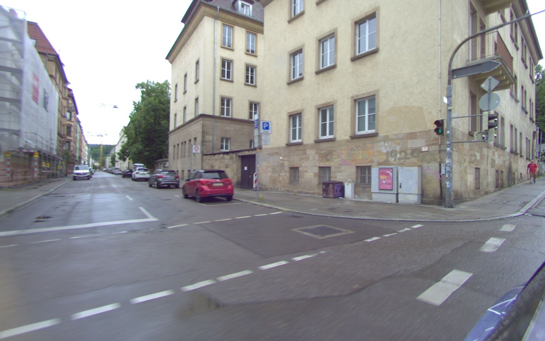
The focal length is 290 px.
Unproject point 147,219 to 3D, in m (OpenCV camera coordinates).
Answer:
(-3.69, 1.40, 8.42)

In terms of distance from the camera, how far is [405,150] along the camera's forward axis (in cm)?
1208

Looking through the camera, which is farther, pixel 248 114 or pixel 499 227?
pixel 248 114

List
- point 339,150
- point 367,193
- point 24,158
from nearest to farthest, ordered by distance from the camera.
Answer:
1. point 367,193
2. point 339,150
3. point 24,158

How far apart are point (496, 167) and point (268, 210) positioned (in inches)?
528

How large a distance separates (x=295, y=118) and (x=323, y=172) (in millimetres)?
4543

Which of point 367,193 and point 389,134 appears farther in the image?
point 367,193

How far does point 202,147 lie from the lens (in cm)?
2798

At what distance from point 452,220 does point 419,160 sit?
4.16m

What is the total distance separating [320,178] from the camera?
15953 millimetres

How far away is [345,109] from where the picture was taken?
47.8 feet

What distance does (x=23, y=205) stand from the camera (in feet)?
38.2

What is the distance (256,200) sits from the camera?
12525 mm

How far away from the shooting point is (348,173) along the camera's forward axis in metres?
14.4

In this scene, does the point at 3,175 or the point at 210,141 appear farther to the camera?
the point at 210,141

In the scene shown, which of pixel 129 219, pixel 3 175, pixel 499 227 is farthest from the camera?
pixel 3 175

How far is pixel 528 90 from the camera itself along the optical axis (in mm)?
25073

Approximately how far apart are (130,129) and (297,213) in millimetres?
52946

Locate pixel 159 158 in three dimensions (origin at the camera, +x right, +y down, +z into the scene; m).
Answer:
(-20.88, -2.13, 52.31)

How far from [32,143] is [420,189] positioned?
2772 centimetres

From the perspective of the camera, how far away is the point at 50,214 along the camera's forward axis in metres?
9.50

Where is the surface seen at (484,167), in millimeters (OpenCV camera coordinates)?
(10095, -159, 13805)

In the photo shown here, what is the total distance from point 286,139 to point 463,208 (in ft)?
34.6
